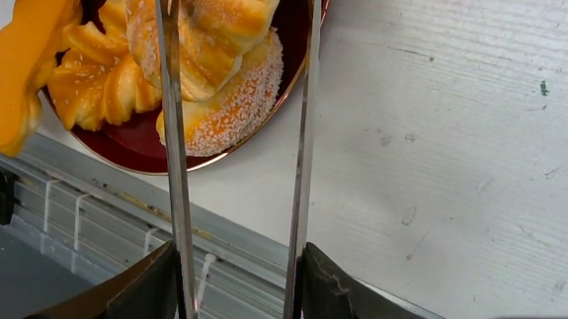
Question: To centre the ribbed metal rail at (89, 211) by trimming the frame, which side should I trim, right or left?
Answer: right

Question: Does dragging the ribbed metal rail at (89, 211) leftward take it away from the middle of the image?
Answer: yes

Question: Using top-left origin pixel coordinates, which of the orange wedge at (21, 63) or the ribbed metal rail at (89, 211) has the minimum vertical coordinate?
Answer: the orange wedge

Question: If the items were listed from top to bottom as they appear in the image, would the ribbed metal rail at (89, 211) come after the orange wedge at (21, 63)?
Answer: yes

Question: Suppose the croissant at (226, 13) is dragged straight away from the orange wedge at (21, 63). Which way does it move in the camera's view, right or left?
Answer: right

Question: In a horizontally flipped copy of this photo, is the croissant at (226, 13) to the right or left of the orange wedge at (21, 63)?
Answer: left

